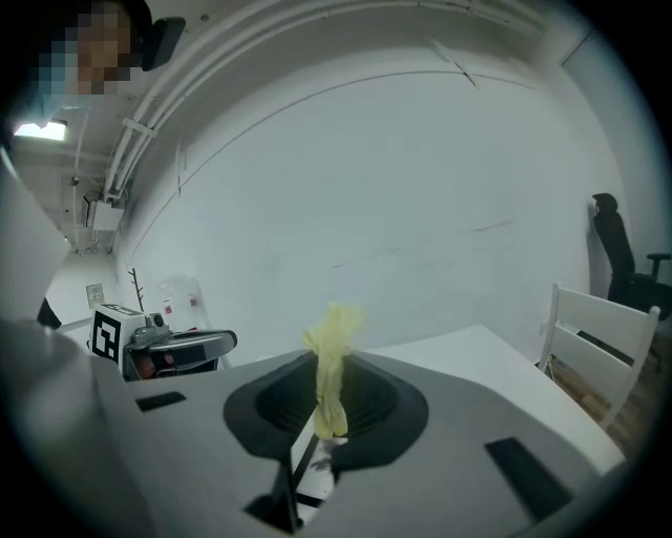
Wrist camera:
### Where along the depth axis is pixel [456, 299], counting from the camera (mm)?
Approx. 646 mm

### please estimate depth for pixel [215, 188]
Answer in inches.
Approx. 35.3 in

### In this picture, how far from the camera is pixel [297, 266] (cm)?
Approx. 81.3 cm

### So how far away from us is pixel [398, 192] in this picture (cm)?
Approx. 67.1 cm

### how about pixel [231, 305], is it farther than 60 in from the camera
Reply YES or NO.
NO

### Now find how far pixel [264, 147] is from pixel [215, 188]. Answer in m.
Approx. 0.453 m

